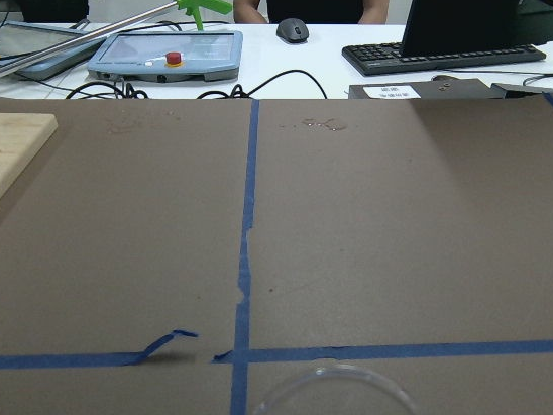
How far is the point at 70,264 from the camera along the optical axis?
380 mm

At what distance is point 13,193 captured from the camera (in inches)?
17.94

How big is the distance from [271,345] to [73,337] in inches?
5.35

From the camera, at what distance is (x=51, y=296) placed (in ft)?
1.158

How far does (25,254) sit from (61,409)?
0.154 meters

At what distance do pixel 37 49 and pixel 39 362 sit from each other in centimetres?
85.8

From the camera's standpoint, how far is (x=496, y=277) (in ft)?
1.207

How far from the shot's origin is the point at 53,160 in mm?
504

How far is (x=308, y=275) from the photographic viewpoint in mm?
371

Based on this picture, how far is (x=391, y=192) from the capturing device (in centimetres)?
45.9

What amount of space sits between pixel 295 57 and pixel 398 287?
787mm

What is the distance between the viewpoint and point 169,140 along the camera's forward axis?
537mm

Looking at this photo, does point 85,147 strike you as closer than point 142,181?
No

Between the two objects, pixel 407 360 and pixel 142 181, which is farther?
pixel 142 181

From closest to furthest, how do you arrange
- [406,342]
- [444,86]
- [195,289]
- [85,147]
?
[406,342]
[195,289]
[85,147]
[444,86]

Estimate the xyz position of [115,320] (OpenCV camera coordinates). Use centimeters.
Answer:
(-11.4, 8.0, 33.5)

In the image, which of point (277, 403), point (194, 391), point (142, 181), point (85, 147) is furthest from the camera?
point (85, 147)

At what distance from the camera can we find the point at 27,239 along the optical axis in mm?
403

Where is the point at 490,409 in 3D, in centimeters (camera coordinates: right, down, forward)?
(13.1, 12.3, 28.1)

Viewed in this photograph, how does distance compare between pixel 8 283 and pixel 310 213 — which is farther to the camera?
pixel 310 213

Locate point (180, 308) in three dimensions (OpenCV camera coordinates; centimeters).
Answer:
(-7.0, 7.4, 34.4)

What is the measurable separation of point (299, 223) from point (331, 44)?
0.795 meters

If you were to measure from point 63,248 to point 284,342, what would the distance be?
0.205 m
